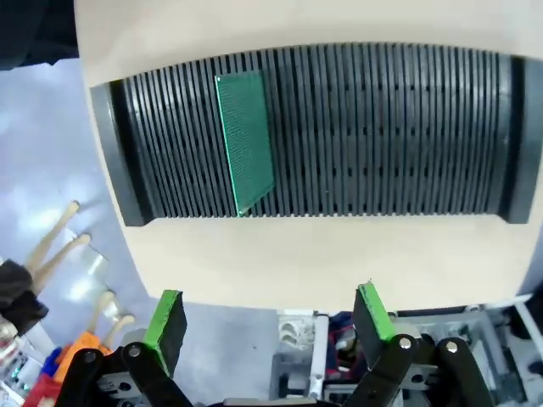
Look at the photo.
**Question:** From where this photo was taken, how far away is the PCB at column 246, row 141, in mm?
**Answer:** Estimated at 265 mm.

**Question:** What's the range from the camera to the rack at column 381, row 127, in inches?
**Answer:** Roughly 10.9 in.

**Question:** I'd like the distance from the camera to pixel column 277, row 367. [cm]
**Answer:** Maybe 169.9 cm.

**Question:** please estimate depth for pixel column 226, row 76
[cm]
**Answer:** 22.5 cm, roughly.

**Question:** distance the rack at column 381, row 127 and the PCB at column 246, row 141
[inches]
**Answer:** I'd say 5.1 in.

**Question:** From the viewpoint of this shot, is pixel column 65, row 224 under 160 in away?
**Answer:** yep

